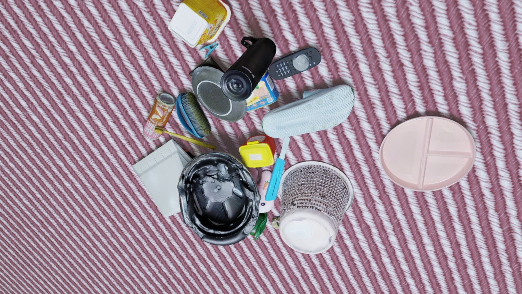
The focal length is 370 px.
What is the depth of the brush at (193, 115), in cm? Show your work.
Opposite edges: (179, 94), (203, 137)
Real size across the view ≈ 14.2 cm
Apparent size = √((203 − 179)² + (137 − 94)²) = 49 px
Depth = focal length × real size / apparent size = 370 × 14.2 / 49 = 107.2 cm
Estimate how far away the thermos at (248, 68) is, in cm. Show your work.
Opposite edges: (264, 37), (231, 99)
Real size across the view ≈ 15.9 cm
Apparent size = √((264 − 231)² + (99 − 37)²) = 70 px
Depth = focal length × real size / apparent size = 370 × 15.9 / 70 = 84.0 cm
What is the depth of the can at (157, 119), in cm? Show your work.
Opposite edges: (168, 93), (149, 138)
Real size across the view ≈ 14.5 cm
Apparent size = √((168 − 149)² + (138 − 93)²) = 49 px
Depth = focal length × real size / apparent size = 370 × 14.5 / 49 = 109.5 cm
